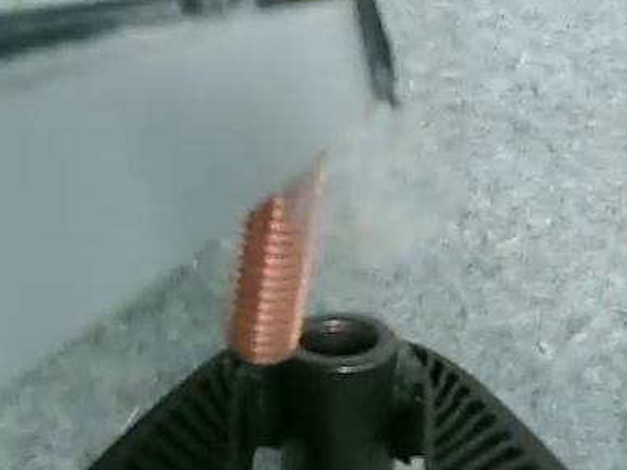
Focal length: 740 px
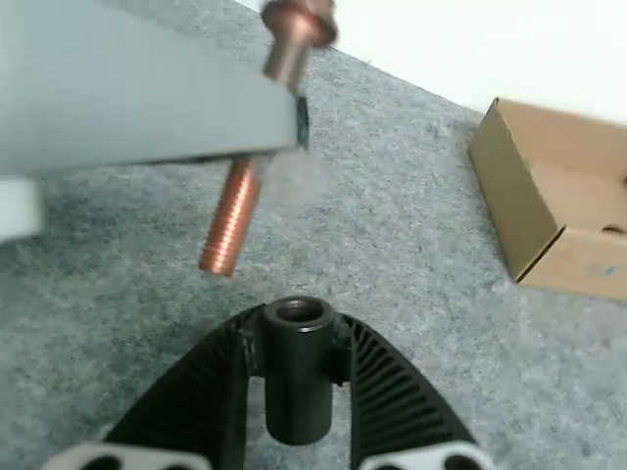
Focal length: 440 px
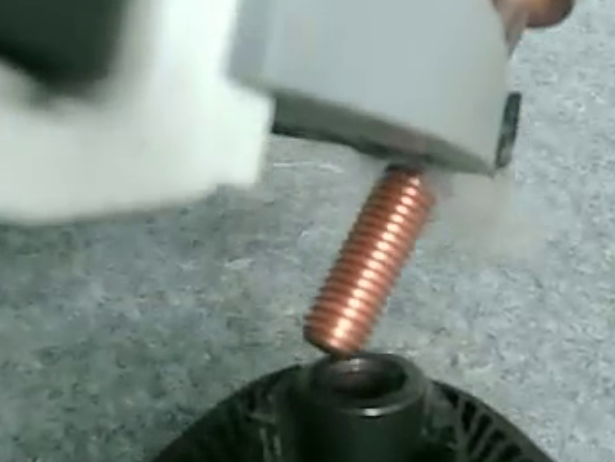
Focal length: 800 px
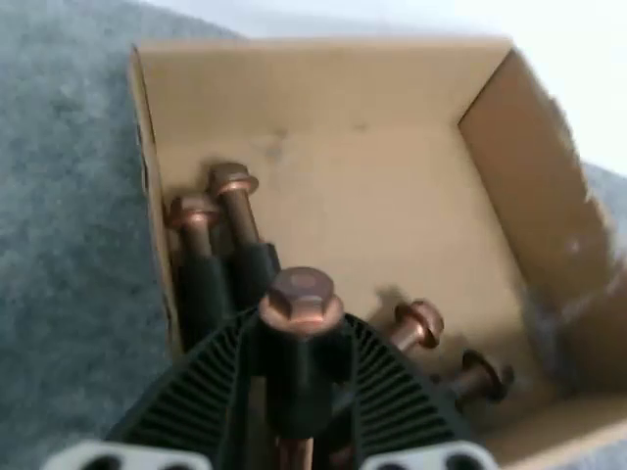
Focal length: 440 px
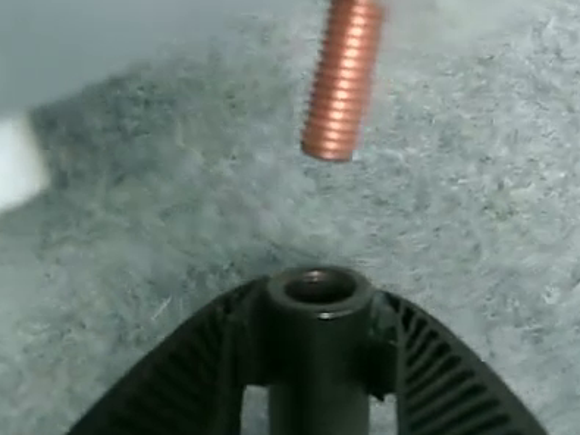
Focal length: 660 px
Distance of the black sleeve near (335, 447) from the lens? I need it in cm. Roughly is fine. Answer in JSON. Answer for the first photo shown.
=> {"answer_cm": 11}
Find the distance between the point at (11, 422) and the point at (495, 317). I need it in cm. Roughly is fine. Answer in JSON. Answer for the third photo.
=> {"answer_cm": 14}
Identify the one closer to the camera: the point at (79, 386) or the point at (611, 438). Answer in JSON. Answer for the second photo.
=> {"answer": "point at (79, 386)"}
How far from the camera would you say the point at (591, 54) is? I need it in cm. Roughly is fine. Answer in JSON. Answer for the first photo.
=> {"answer_cm": 29}
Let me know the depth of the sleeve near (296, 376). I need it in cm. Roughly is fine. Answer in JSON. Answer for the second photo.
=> {"answer_cm": 11}
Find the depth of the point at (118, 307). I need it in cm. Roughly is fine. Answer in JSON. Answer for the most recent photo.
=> {"answer_cm": 21}
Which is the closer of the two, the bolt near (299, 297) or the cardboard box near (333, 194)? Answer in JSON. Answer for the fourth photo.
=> {"answer": "bolt"}
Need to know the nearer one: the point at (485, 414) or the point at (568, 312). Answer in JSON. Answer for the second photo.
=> {"answer": "point at (485, 414)"}
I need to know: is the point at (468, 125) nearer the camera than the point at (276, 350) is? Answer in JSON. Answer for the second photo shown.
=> {"answer": false}
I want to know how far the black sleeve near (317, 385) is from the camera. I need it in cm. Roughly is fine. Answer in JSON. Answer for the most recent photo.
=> {"answer_cm": 11}
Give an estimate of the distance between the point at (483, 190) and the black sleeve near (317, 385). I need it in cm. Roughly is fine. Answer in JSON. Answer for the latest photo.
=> {"answer_cm": 14}
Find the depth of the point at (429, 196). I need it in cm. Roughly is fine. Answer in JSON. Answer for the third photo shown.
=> {"answer_cm": 12}
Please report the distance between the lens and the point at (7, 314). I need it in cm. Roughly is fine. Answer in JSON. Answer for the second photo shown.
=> {"answer_cm": 20}
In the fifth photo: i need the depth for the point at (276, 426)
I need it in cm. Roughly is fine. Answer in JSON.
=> {"answer_cm": 12}
